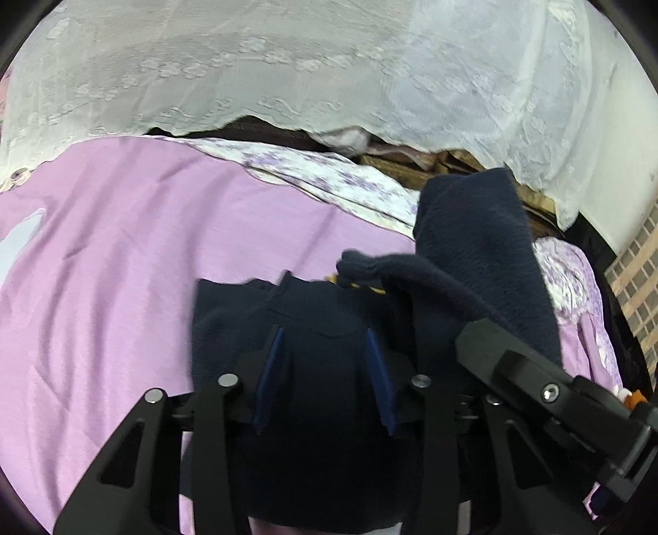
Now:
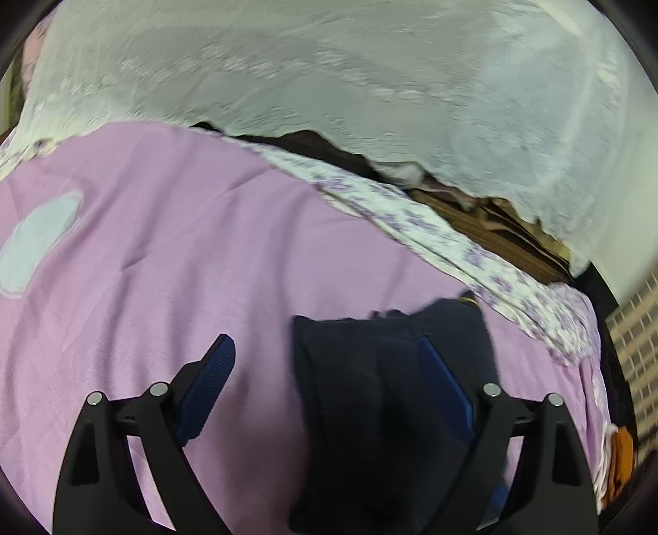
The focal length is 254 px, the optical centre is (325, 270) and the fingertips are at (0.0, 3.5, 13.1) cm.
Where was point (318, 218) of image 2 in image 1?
[243, 191]
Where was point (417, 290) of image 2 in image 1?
[342, 247]
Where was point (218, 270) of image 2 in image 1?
[141, 250]
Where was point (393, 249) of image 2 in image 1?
[318, 209]
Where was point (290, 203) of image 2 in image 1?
[214, 182]
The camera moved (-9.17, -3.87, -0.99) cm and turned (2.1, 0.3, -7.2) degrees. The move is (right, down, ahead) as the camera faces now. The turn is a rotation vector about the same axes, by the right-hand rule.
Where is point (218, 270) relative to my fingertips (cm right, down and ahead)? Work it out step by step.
Match in image 1: (141, 250)
Lens distortion: too large to triangulate
Estimated depth ≈ 22.2 cm
Right of the camera ≈ -10.0 cm
Down from the camera ≈ 0.0 cm
Offset = (right, down, depth) − fingertips = (-10.0, 0.0, 22.2) − (0.0, 3.5, 13.1) = (-10.0, -3.5, 9.1) cm
Between the fingers? no
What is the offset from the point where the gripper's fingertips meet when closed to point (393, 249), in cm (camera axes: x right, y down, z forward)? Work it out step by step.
Match in image 1: (318, 209)
Lens distortion: small
With the camera's turn undone = (318, 209) rotated by (-2.1, -0.3, 7.2) degrees = (324, 218)
Disparity in x = 324 − 393 = -69 px
Pixels from centre = 324 − 325 = -1 px
Depth = (focal length × move right − pixels from centre × move ahead) / disparity = (254 × (-9.17) − (-1) × (-0.99)) / (-69) = (-2329.18 − 0.99) / (-69) = -2330.17 / (-69) = 33.8 cm
Right of the camera ≈ 9.3 cm
Down from the camera ≈ -2.9 cm
Offset = (right, down, depth) − fingertips = (9.3, -2.9, 33.8) − (0.0, 3.5, 13.1) = (9.3, -6.4, 20.7) cm
Between the fingers? no
